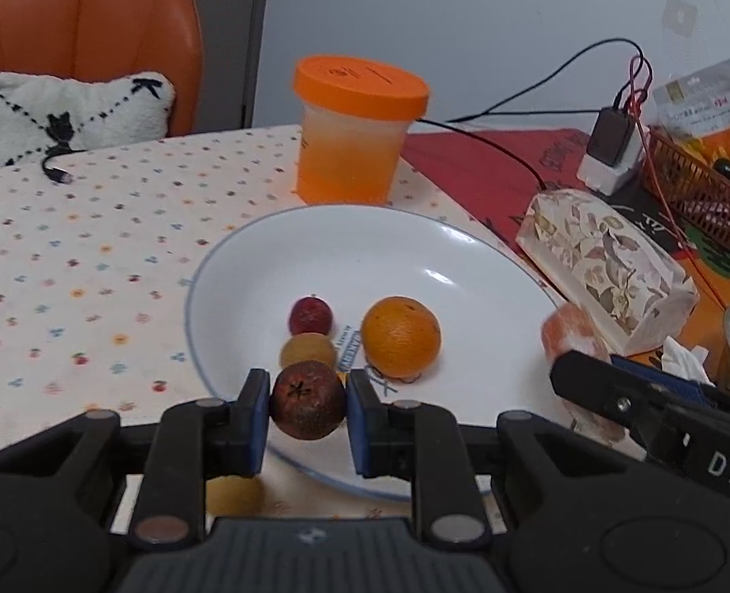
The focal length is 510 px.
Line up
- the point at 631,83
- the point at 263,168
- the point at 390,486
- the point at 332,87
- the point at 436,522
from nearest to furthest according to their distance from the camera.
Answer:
the point at 436,522, the point at 390,486, the point at 332,87, the point at 263,168, the point at 631,83

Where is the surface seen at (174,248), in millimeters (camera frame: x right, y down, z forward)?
(-122, -30, 309)

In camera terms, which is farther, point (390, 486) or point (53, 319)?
point (53, 319)

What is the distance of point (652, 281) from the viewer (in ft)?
0.984

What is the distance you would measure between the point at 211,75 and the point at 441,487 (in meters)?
1.744

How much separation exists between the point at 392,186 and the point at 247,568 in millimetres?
400

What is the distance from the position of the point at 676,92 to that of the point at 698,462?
2.180 feet

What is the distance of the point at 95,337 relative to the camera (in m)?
0.239

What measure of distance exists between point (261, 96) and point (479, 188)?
4.642 feet

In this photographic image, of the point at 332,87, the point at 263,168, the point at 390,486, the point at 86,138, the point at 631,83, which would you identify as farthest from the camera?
the point at 86,138

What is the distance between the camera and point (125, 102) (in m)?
0.620

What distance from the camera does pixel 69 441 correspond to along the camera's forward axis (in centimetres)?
8.2

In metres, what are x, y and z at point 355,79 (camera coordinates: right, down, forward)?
(-0.004, -0.148, 0.327)

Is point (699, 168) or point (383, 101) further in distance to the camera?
point (699, 168)

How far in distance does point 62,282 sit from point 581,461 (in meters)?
0.284

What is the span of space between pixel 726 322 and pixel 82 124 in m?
0.782

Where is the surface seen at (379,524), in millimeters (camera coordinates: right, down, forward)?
(2, 31, 64)

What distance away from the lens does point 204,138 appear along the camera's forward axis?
44.4 cm

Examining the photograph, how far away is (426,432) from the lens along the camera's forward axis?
9.6 cm

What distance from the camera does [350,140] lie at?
1.119 feet

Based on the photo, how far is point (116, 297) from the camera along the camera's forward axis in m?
0.264

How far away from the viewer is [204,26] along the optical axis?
1.414m

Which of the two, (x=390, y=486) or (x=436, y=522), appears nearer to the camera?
(x=436, y=522)
